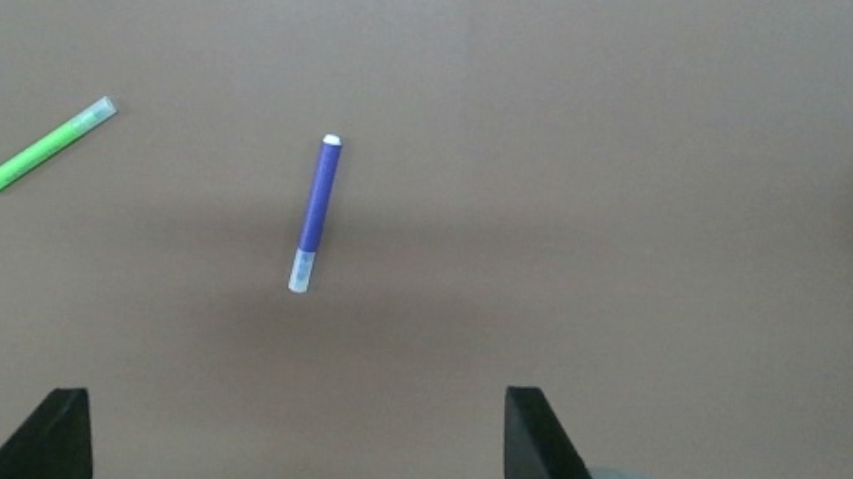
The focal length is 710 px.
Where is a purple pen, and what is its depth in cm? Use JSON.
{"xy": [331, 144], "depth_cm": 56.7}
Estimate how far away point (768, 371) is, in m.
0.588
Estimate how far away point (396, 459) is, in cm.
60.4
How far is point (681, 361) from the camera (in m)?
0.588
